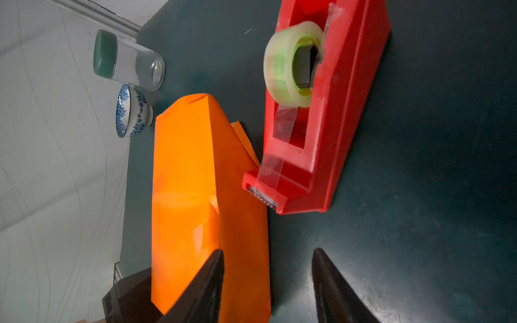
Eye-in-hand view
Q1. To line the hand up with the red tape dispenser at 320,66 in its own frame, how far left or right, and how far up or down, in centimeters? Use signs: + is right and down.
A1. (+3.5, -8.3)

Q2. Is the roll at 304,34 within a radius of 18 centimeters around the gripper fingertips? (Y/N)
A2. Y

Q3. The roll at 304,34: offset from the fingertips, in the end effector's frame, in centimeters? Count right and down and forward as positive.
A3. (+2.5, -10.0, +6.6)

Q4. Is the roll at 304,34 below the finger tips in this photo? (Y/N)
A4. N

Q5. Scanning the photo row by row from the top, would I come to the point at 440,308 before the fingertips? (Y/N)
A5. N

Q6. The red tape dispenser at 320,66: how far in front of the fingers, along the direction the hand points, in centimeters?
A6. 5.8

